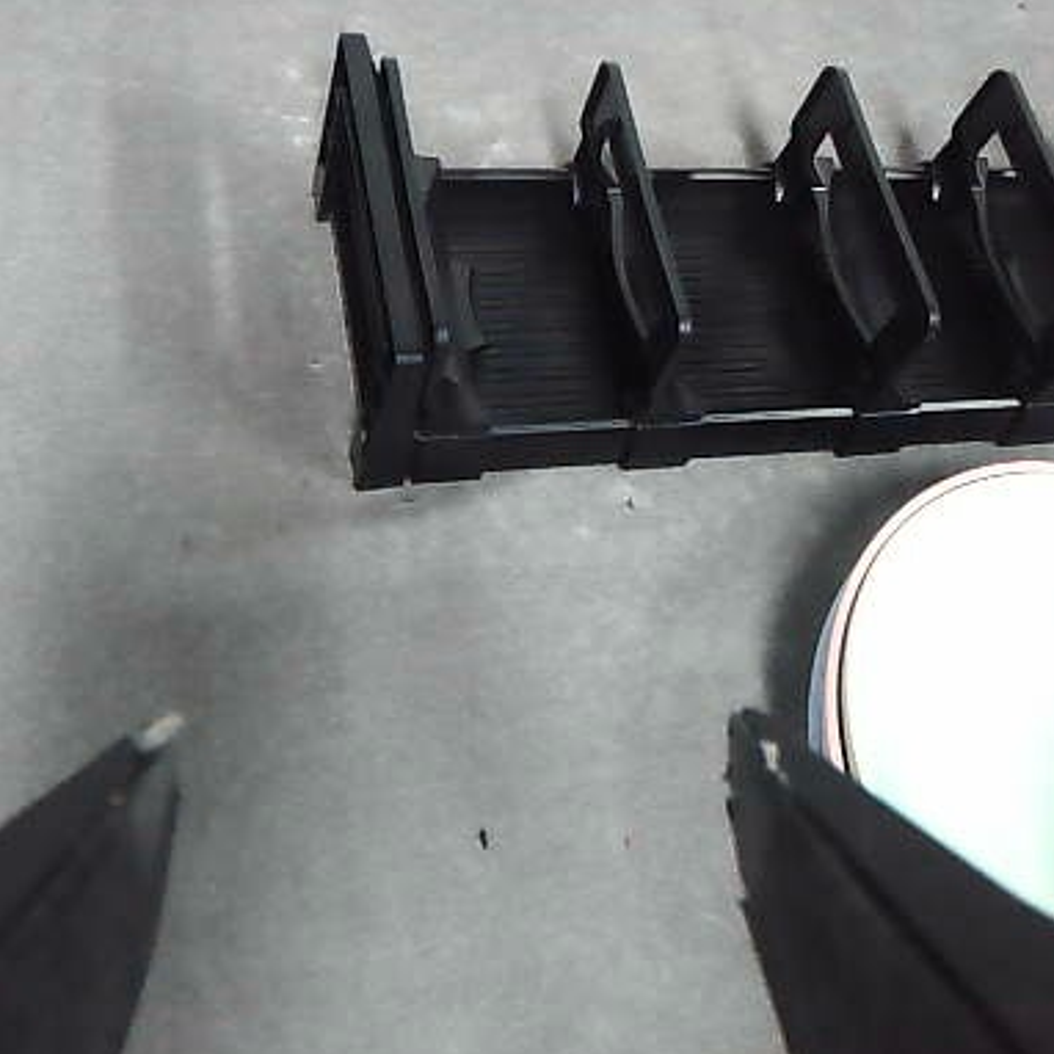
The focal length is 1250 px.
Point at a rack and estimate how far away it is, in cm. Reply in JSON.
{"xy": [611, 307], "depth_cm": 43.6}
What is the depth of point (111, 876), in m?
0.102
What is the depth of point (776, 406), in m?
0.426
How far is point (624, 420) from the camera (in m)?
0.408
